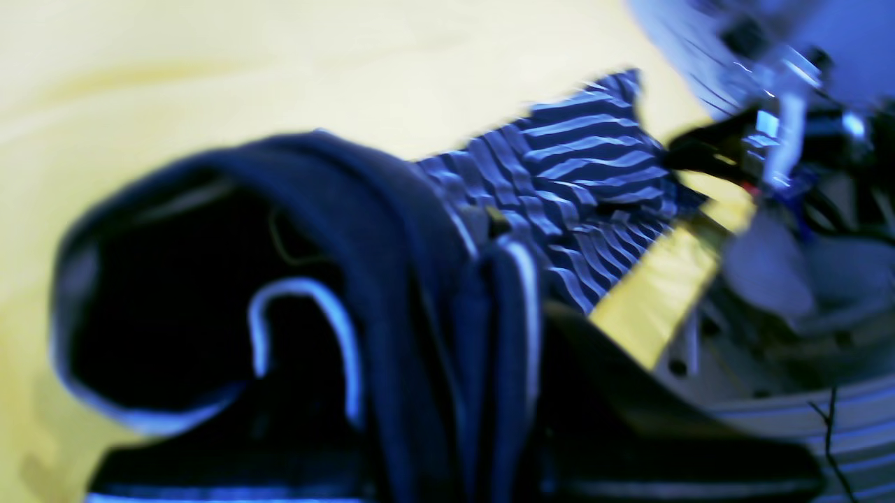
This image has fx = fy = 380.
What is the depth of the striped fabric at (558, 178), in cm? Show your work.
True span ≈ 18.0 cm
Edge pixels: (527, 117), (613, 285)
Span in pixels = √((613 − 527)² + (285 − 117)²) = 189 px
Depth = focal length × true span ÷ span in pixels = 380 × 18.0 ÷ 189 = 36.2 cm
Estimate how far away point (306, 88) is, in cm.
27.2
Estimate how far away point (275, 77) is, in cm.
26.4
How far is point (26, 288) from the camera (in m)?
0.164
